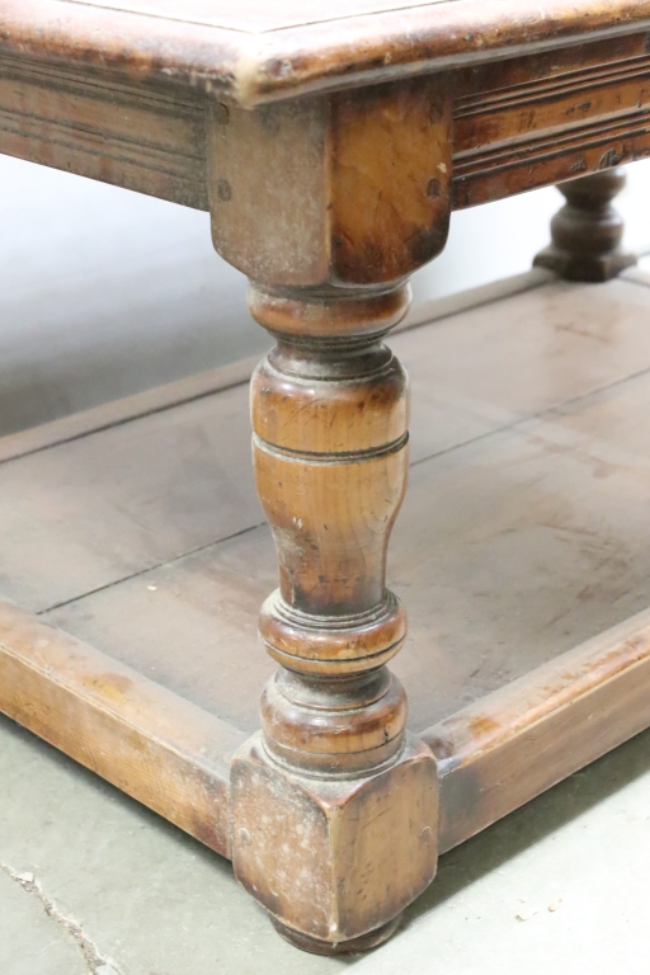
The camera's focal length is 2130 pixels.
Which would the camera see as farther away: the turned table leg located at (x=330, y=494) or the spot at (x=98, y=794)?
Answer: spot at (x=98, y=794)
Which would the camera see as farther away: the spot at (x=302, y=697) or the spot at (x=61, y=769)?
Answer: spot at (x=61, y=769)
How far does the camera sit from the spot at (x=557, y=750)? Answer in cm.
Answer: 117
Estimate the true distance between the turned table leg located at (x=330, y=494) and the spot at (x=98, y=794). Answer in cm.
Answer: 32
